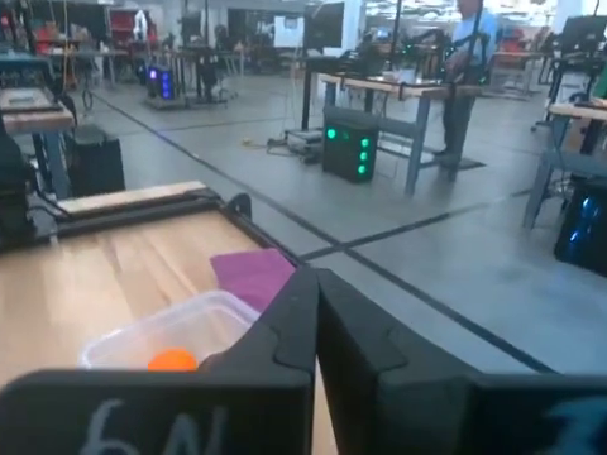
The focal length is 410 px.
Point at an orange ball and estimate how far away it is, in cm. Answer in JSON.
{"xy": [175, 359], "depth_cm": 40.6}
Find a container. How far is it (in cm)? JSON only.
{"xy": [202, 324], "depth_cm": 46.0}
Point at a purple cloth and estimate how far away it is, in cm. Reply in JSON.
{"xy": [253, 272], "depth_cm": 60.5}
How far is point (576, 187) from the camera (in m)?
2.443
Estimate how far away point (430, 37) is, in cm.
363.8
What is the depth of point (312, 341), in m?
0.068
